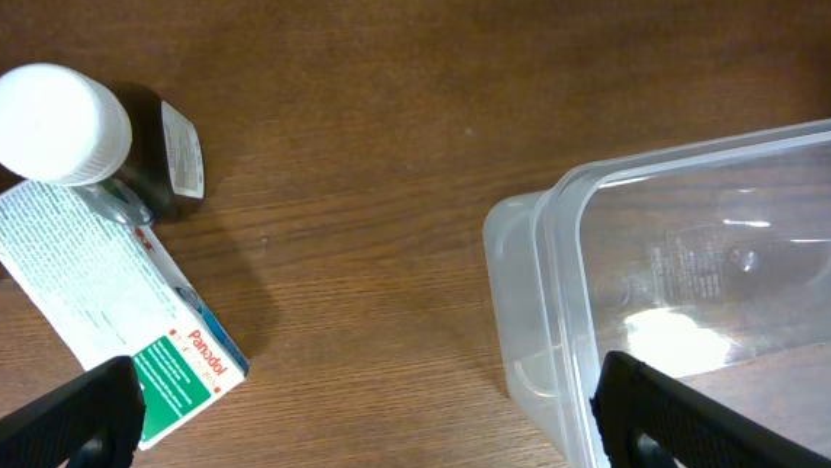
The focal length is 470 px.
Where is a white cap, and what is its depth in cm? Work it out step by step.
Pixel: (57, 134)
Endpoints: (30, 178), (81, 75)
Span in the image = sqrt((81 - 30)^2 + (178 - 75)^2) = 115 px
Real span ≈ 2.9 cm
Distance from the camera = focal length * real span / span in the image = 470 * 2.9 / 115 = 11.9 cm
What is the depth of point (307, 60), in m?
0.237
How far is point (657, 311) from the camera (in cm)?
25.6
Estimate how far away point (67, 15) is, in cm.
22.4
